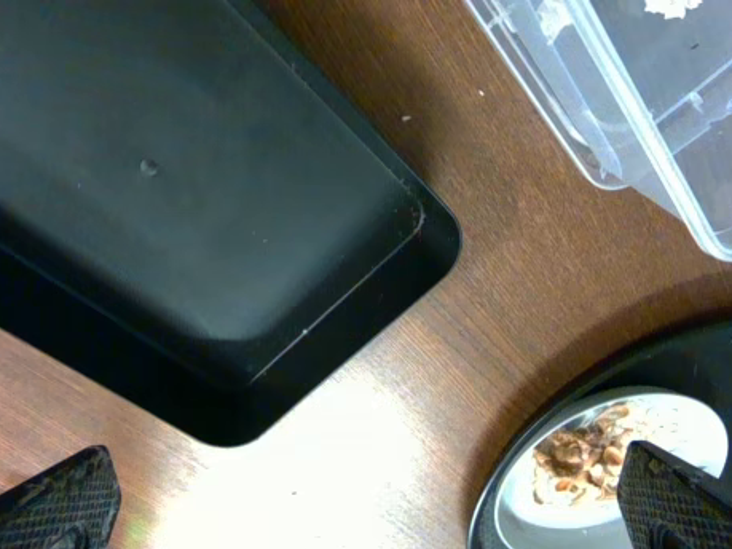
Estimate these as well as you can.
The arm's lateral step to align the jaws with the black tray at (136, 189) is 11.7 cm left.
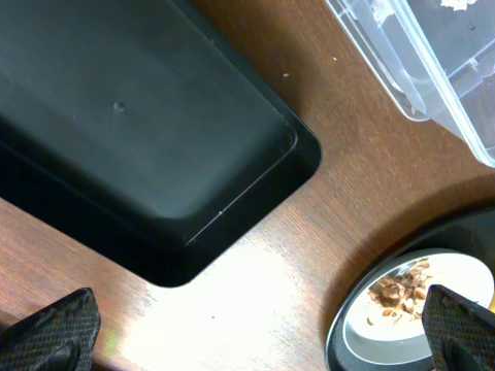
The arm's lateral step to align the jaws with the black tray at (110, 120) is 12.1 cm left.
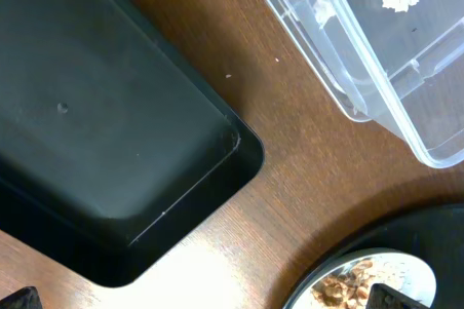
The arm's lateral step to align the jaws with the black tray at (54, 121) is 11.7 cm left.
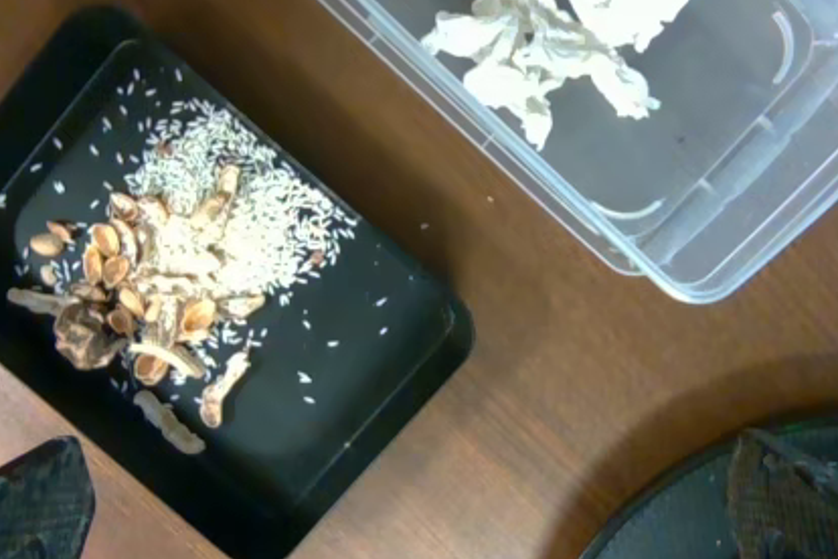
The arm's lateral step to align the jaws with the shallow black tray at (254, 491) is 9.5 cm left.
